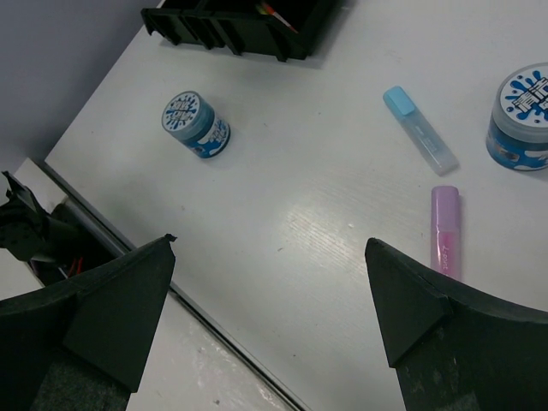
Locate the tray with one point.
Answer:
(240, 30)

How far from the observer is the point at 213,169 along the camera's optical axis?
0.466 metres

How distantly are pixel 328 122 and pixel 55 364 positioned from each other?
0.384 m

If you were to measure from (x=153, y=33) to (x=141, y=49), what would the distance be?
0.132 ft

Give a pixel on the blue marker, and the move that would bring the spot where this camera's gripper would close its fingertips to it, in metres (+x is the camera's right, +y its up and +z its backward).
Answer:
[419,128], offset (0.150, 0.097, -0.202)

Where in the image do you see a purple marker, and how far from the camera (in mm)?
(445,231), 302 mm

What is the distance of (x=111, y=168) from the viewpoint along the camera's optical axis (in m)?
0.563

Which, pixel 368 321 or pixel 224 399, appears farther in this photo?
pixel 224 399

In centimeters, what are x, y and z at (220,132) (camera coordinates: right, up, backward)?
(-8.3, 9.6, -45.6)

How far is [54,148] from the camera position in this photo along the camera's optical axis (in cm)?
66.5

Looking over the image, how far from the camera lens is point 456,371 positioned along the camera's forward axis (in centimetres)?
7.2

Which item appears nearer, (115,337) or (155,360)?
(115,337)

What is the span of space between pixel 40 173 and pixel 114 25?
34.1cm

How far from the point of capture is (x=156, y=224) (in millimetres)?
474

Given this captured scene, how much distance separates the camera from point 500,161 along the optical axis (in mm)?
313

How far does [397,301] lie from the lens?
108 mm

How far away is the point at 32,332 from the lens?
2.61 inches

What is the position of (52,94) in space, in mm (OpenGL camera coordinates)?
(-458, 218, -666)

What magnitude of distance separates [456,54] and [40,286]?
2.205 feet

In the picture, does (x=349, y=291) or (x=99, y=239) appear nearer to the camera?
(x=349, y=291)
